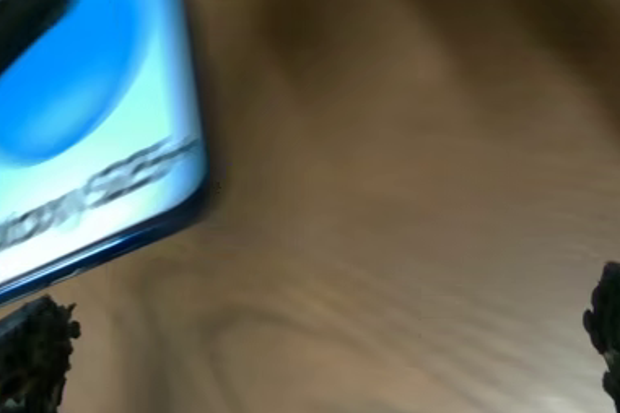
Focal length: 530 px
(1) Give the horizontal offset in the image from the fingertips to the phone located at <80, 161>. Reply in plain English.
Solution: From here, 0.048 m to the left.
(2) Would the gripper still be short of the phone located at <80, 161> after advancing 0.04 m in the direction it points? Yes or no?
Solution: No.
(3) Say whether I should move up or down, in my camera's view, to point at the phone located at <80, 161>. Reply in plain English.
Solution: Shift up, then it points at the phone located at <80, 161>.
